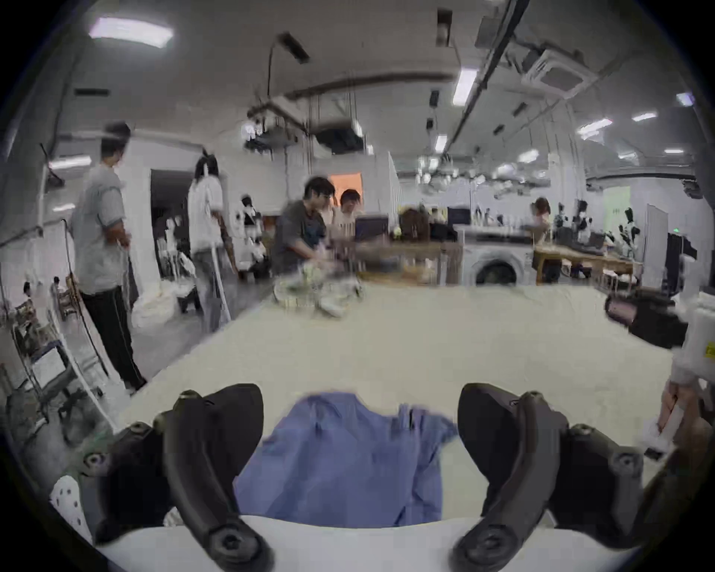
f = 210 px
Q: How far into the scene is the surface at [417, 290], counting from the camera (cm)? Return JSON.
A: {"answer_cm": 100.1}
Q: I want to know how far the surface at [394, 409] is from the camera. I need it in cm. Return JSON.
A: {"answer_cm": 34.4}
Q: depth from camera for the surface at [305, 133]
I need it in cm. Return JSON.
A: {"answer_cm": 485.1}
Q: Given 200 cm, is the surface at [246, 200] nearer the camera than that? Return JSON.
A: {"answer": false}
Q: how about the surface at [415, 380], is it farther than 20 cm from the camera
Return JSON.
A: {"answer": true}
